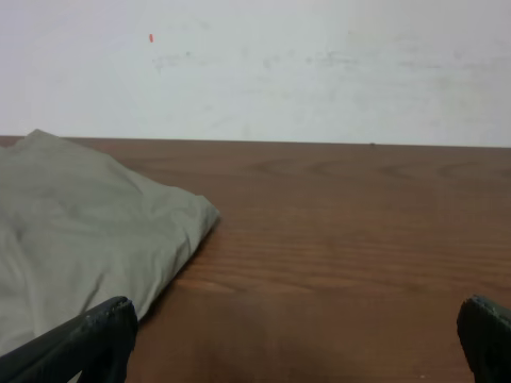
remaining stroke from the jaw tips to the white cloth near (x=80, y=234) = 15.8cm
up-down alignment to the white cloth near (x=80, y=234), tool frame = down: 7.8cm
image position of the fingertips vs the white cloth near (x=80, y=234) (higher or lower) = lower
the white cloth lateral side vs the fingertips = left
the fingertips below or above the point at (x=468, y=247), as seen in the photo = below
